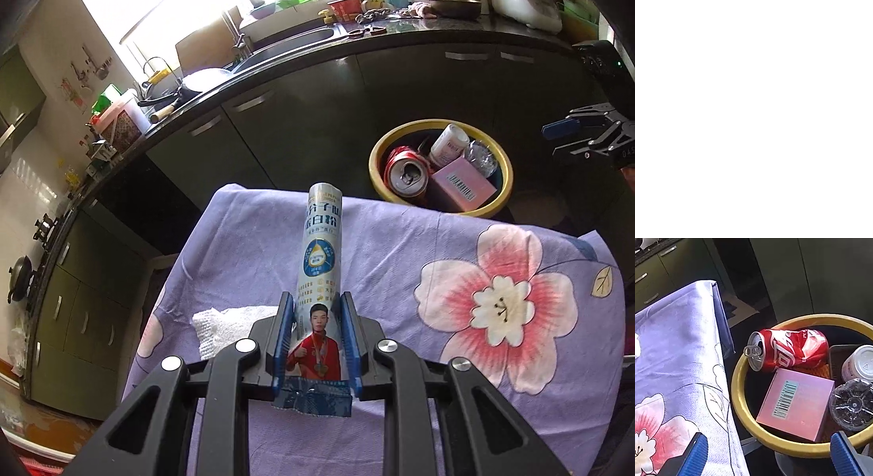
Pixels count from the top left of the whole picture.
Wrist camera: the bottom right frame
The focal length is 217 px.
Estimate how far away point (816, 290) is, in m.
0.759
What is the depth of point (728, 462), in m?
0.204
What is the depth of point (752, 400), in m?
0.293
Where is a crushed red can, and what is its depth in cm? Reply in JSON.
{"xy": [789, 353], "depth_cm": 28.0}
